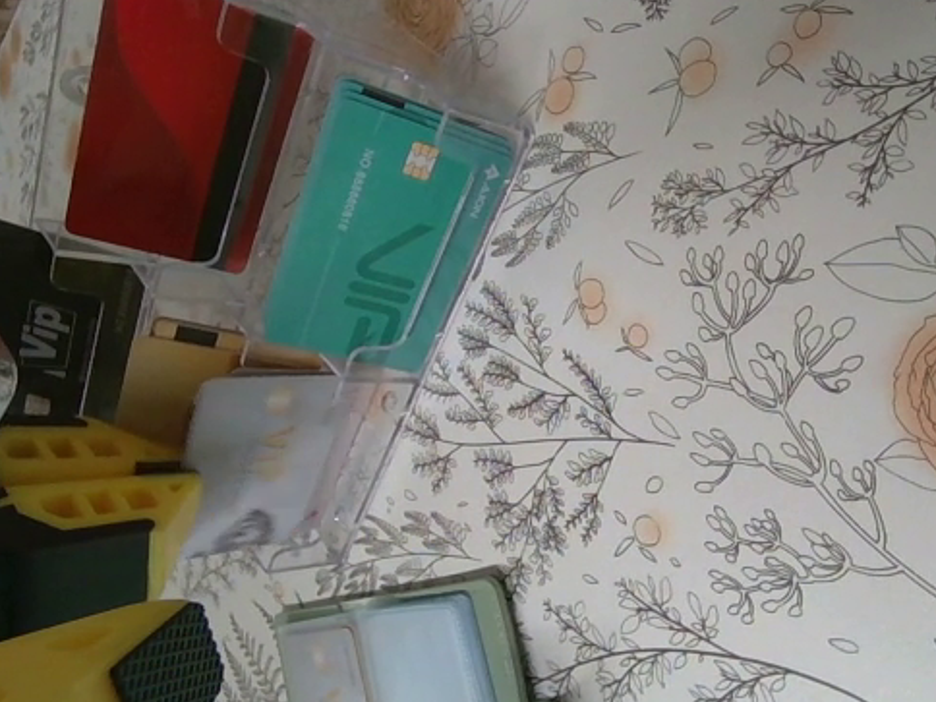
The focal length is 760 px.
From the end effector's own viewpoint, up or down to point at the card holder located at 505,654?

Shift down.

Where does the card holder located at 505,654 sit, left or right, with respect to the gripper?

That's left.

how much left or right till im lined up with the pale card located at 267,447
Use cm.

Probably 10.9 centimetres to the left.

